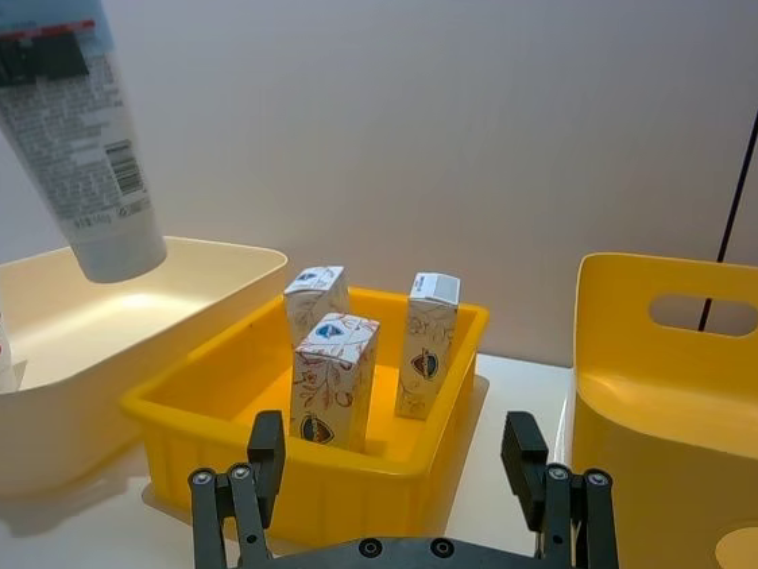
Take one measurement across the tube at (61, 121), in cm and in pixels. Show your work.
True size: about 5.9 cm
Endpoints: (13, 149), (120, 88)
Apparent size = sqrt((120 - 13)^2 + (149 - 88)^2) = 123 px
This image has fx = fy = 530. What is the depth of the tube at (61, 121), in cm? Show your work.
Distance = focal length * true size / apparent size = 530 * 5.9 / 123 = 25.4 cm
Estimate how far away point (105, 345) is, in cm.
53.4
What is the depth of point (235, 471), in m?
0.149
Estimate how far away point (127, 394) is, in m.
0.302
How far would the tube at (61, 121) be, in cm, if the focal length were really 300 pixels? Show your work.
Distance = focal length * true size / apparent size = 300 * 5.9 / 123 = 14.4 cm
